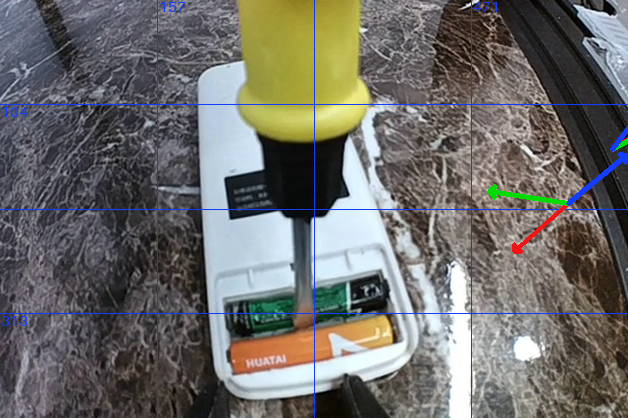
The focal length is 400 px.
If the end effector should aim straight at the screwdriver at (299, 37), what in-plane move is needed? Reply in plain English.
Jog 0.0 centimeters to the right and 8.5 centimeters up.
